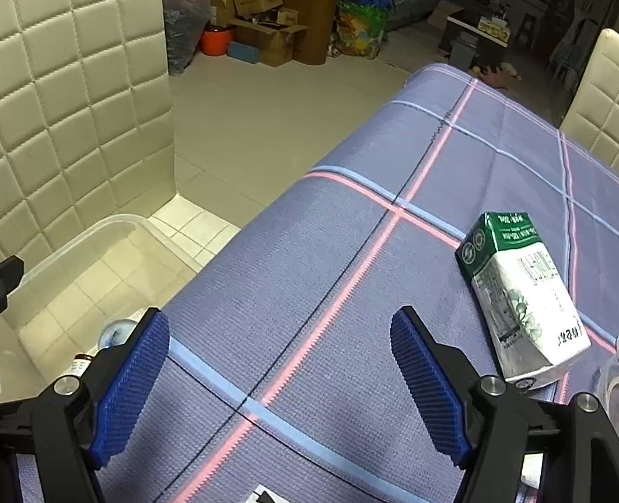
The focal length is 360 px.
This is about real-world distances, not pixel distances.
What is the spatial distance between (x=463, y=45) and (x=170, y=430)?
10.995 ft

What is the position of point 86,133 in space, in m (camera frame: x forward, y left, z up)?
(0.378, 0.284, 0.148)

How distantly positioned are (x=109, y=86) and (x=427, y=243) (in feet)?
1.342

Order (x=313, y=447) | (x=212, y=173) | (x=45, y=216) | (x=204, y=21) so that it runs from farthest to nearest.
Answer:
(x=204, y=21) → (x=212, y=173) → (x=45, y=216) → (x=313, y=447)

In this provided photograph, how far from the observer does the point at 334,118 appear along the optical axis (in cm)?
174.3

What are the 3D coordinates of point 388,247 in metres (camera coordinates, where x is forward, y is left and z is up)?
(0.227, -0.051, 0.002)

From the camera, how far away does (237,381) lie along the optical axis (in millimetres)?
159

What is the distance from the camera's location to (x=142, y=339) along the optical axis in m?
0.092

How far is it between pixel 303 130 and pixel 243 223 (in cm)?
65.5

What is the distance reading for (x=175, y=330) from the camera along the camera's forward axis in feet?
0.558

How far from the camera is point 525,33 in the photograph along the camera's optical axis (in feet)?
13.453

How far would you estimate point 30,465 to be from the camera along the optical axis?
4.22 inches

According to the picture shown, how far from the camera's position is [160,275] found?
43.0 centimetres

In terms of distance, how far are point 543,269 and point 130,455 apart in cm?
23.5

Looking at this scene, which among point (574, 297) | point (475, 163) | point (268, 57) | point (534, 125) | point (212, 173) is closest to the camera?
point (574, 297)

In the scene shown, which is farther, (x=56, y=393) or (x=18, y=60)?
(x=18, y=60)

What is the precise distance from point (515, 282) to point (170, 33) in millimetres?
2152

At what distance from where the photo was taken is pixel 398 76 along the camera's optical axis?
7.393ft

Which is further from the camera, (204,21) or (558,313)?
(204,21)

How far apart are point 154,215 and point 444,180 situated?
19.72 inches

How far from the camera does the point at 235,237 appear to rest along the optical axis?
22.9 centimetres

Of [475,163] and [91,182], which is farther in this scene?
[91,182]

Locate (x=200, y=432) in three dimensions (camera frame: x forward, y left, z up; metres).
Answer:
(0.141, 0.046, -0.081)
